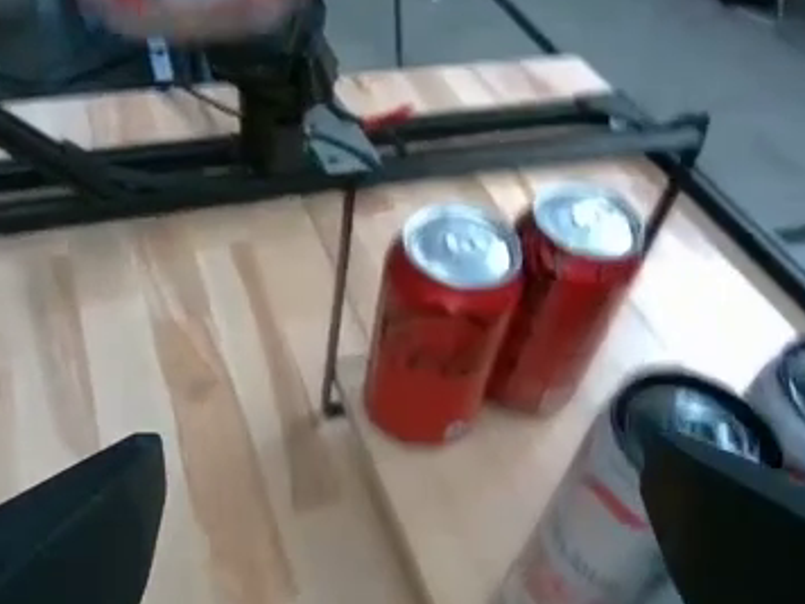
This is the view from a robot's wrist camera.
How wide is the silver lid at (462, 247) from the gripper's point of view in metres? Leave out the unit.
0.05
the depth at the silver lid at (462, 247) in metres? Leave out the unit.
0.33
